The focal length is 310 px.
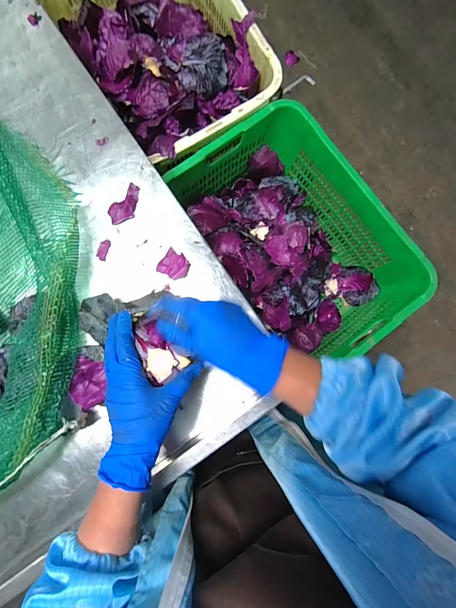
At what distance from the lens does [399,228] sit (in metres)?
0.72

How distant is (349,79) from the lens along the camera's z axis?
1.39 metres

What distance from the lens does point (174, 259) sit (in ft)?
1.57

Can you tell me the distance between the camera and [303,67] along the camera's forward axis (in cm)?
139.6

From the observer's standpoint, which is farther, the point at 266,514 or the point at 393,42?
the point at 393,42

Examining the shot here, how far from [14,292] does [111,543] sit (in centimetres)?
37.3

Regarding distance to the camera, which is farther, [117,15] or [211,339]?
[117,15]

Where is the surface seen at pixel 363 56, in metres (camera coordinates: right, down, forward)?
(0.611, -1.118, 1.395)

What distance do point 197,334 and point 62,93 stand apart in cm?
49.0

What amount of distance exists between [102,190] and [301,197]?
0.60 meters

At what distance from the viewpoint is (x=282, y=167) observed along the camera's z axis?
0.89 meters

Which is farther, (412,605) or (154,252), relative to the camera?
(154,252)

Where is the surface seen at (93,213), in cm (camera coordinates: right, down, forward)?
(-21.7, -14.5, 49.7)

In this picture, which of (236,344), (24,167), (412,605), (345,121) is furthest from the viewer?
(345,121)

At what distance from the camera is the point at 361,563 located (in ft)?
0.64

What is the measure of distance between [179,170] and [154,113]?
0.19 metres

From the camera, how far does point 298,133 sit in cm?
76.7

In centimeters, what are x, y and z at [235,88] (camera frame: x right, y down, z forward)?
(1.9, -54.8, 78.4)

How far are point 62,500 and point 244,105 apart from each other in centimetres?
83.9

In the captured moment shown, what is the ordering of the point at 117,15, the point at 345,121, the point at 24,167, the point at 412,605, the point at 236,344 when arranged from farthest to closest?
1. the point at 345,121
2. the point at 117,15
3. the point at 24,167
4. the point at 236,344
5. the point at 412,605

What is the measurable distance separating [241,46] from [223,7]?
0.11 meters

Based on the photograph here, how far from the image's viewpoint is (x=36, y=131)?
0.51 meters

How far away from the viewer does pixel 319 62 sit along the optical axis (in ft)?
4.60
